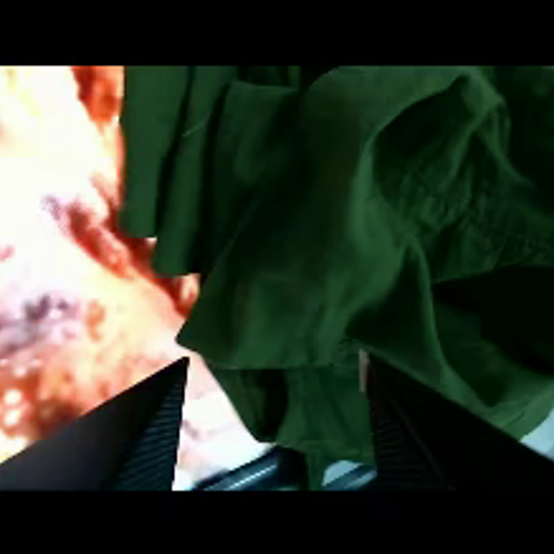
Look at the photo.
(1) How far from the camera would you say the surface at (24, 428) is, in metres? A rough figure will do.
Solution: Its depth is about 0.27 m.
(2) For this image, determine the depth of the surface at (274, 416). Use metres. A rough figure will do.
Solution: 0.34 m or so.
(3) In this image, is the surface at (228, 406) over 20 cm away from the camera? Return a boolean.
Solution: true
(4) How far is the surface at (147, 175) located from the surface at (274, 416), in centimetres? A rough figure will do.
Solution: Around 15 cm, point to point.
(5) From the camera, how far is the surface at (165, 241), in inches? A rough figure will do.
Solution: It's about 11 in away.
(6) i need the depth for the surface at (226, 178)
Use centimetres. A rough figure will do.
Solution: 29 cm.
